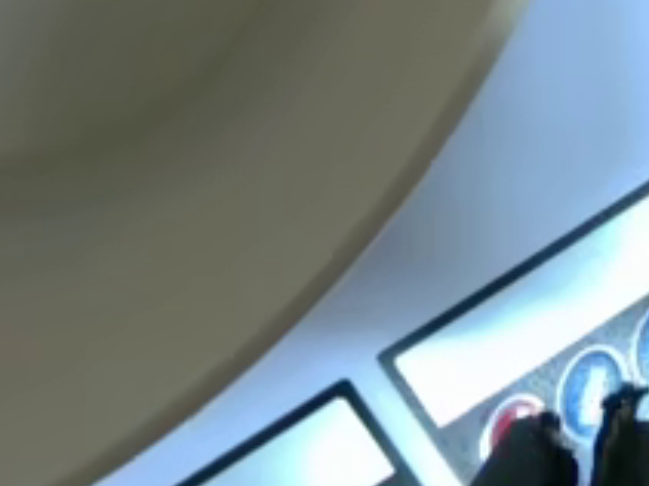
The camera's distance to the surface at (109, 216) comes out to 13.4 cm.
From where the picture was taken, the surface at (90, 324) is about 11.0 cm away.
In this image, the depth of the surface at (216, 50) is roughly 14.4 cm.
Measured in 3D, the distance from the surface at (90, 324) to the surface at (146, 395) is 2.5 cm.
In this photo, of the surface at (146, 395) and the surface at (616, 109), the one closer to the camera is the surface at (146, 395).
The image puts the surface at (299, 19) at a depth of 13.2 cm.
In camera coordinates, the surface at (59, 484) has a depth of 8.3 cm.
